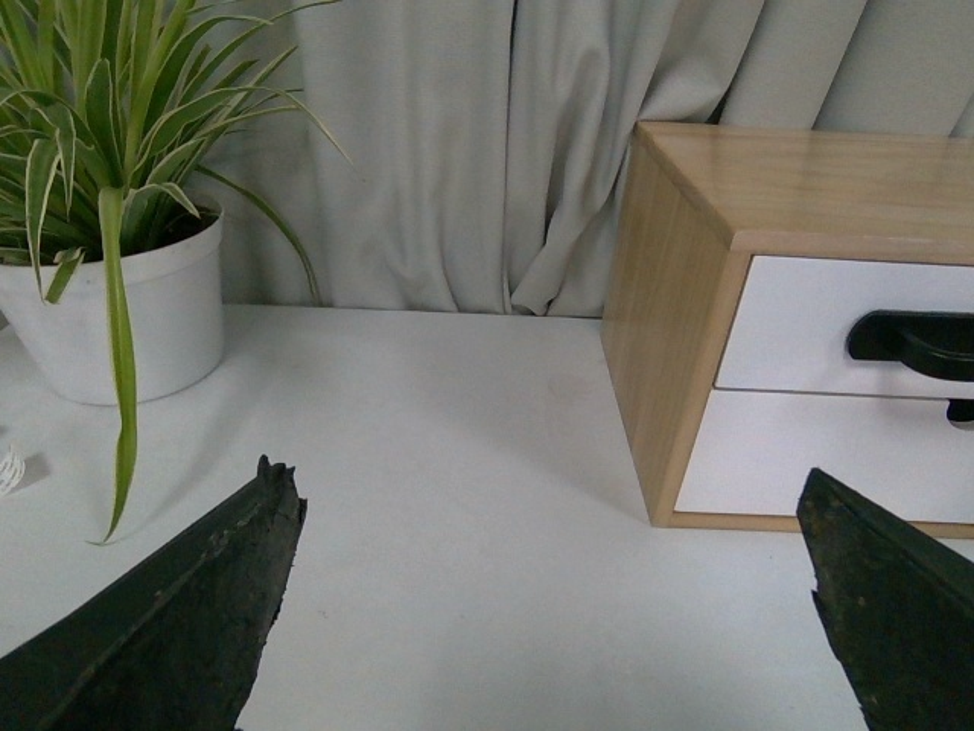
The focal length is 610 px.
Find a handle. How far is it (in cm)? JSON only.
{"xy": [932, 343], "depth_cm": 29.8}
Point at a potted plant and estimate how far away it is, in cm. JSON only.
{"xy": [89, 121], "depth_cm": 35.9}
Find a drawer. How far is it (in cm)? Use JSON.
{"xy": [799, 308], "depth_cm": 31.3}
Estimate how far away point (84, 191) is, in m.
0.389
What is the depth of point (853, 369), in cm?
33.3
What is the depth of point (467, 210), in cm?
57.4
